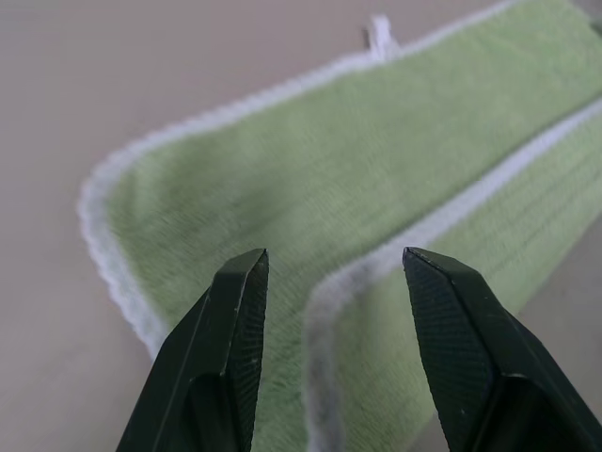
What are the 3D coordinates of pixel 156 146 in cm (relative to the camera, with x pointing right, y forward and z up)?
(-5.5, 14.1, 3.1)

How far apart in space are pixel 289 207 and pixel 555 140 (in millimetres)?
173

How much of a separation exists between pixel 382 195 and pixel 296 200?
0.130 ft

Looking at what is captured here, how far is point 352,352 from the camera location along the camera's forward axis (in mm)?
119

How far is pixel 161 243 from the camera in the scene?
0.124 metres

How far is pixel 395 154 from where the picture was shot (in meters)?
0.177

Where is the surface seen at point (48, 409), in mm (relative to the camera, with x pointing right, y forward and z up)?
(-73, 106, -53)

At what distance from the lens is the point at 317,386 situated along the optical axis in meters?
0.109

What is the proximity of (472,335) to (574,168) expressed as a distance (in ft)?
0.644

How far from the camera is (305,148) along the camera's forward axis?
0.538 feet

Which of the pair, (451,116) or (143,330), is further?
(451,116)

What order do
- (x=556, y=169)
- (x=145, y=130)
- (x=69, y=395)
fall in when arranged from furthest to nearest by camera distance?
(x=556, y=169), (x=145, y=130), (x=69, y=395)

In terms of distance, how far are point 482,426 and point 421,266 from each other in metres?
0.038

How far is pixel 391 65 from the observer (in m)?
0.209

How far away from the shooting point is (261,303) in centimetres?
10.2

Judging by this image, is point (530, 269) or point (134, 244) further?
point (530, 269)

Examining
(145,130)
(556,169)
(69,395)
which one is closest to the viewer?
(69,395)

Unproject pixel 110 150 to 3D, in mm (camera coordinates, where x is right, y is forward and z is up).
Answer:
(-73, 141, 30)

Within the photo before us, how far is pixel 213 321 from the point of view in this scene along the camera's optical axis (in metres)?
0.069

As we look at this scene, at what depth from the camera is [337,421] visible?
0.351 ft

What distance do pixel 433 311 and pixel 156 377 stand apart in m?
0.059

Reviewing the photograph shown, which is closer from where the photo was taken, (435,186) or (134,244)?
(134,244)

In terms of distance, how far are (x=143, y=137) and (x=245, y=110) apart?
0.150 feet
